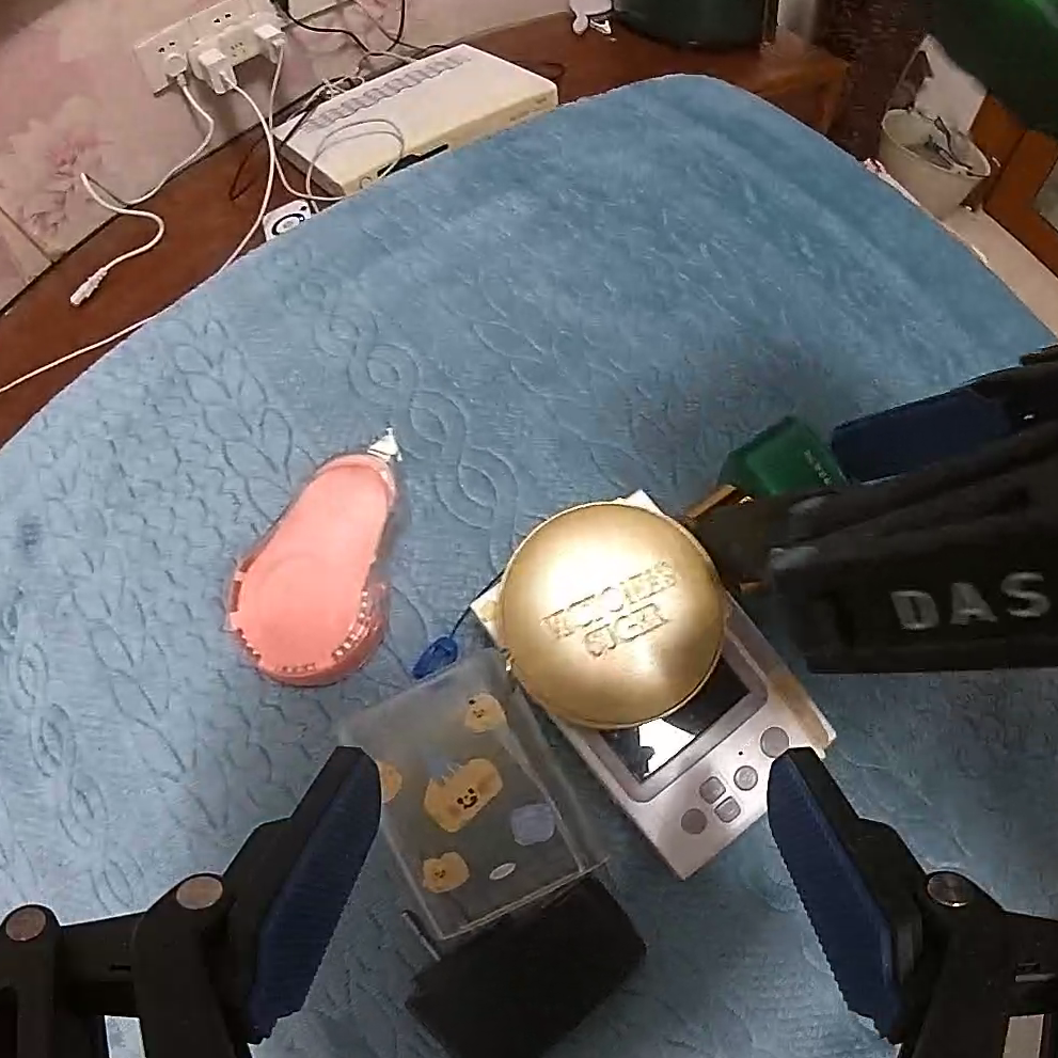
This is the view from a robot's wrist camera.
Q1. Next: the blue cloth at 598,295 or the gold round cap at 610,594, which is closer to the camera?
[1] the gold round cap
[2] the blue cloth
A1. 1

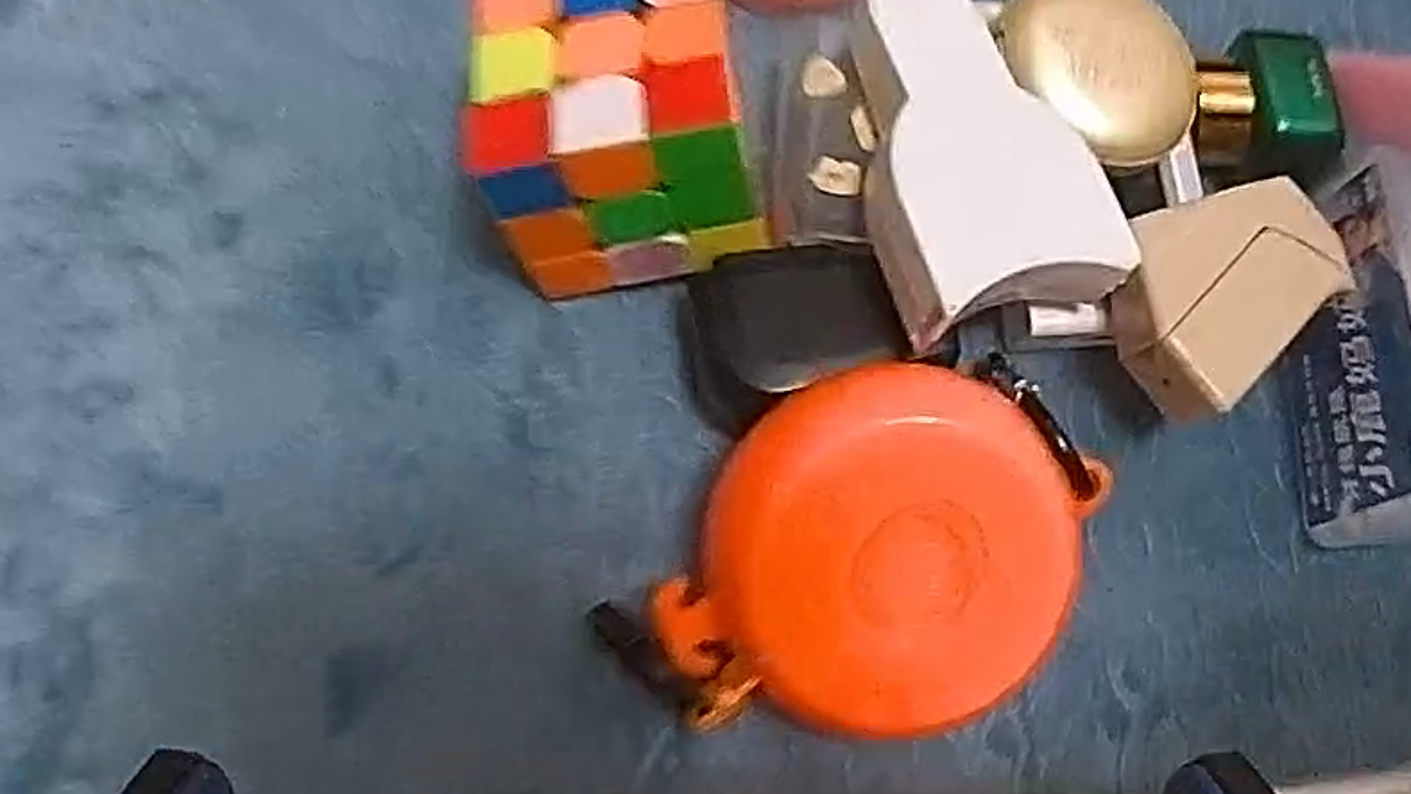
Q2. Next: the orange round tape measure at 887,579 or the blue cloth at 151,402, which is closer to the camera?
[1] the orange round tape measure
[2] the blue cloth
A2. 1

